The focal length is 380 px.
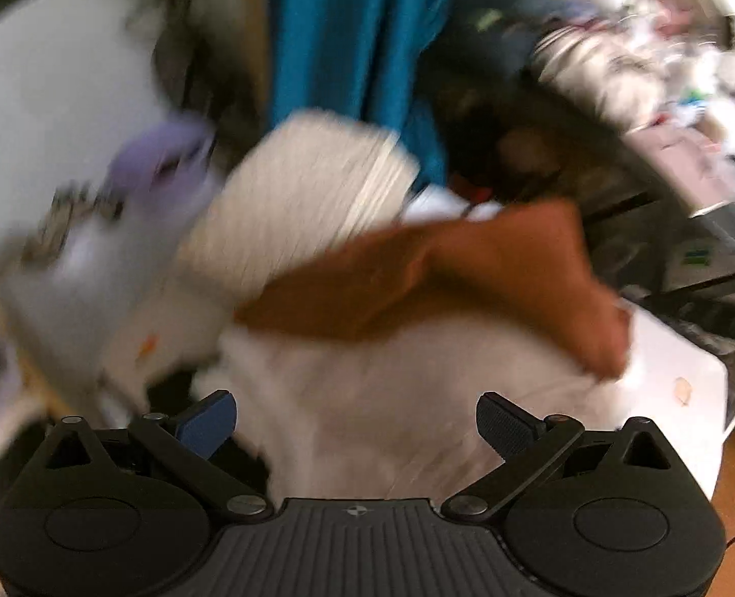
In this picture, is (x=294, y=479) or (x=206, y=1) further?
(x=206, y=1)

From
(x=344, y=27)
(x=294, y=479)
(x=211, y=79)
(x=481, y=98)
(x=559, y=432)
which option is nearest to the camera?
(x=559, y=432)

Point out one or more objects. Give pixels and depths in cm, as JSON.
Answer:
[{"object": "white cloth", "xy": [380, 394], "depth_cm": 32.5}]

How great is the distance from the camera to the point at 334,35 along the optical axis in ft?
1.407

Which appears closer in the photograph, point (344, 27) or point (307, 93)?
point (344, 27)

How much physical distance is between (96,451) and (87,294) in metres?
1.388

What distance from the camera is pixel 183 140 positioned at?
53.24 inches

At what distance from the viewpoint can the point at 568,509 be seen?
5.3 cm

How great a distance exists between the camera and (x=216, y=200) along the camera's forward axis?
490 millimetres

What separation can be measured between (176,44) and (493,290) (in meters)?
1.443

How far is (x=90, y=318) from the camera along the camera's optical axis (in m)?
1.042

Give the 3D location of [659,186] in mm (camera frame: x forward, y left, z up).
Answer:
(389, -400, 154)

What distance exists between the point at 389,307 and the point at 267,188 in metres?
0.288

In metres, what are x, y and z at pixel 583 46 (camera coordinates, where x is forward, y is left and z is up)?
(0.399, -0.321, 0.373)

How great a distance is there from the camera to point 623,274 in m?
0.805

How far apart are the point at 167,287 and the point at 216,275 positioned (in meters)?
0.135

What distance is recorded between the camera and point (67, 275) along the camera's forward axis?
3.682 feet

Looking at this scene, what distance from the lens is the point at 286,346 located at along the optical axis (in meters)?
0.367
